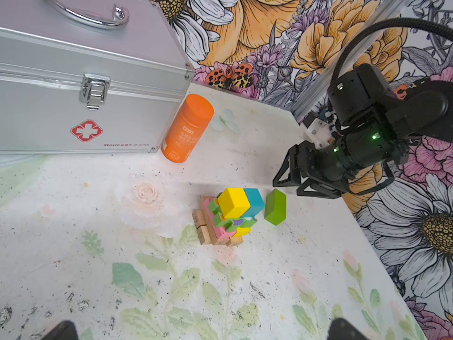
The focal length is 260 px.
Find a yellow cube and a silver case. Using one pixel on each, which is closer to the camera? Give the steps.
Yellow cube: at (232, 200), depth ≈ 35.4 cm
Silver case: at (21, 55), depth ≈ 24.6 cm
Depths: 24.6 < 35.4
Answer: silver case
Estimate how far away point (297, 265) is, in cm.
48.0
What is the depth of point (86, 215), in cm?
34.0
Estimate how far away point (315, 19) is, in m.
0.667
